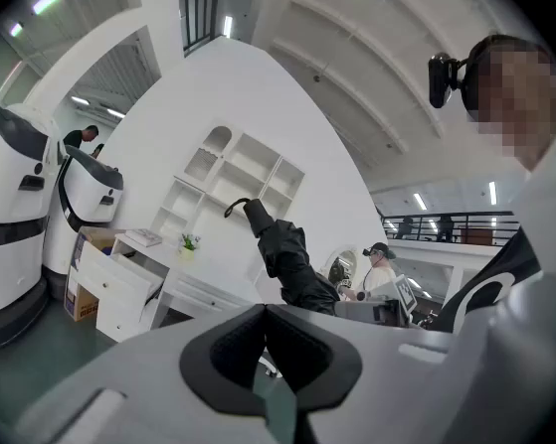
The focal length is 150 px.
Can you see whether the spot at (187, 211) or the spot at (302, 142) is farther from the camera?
the spot at (302, 142)
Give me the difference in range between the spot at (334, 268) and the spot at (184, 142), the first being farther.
0.54 metres
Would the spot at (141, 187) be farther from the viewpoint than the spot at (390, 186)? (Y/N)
N
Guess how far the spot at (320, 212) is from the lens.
1.81 metres
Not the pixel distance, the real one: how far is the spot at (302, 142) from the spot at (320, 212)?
0.90 metres
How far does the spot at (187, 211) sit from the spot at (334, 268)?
1.83 metres
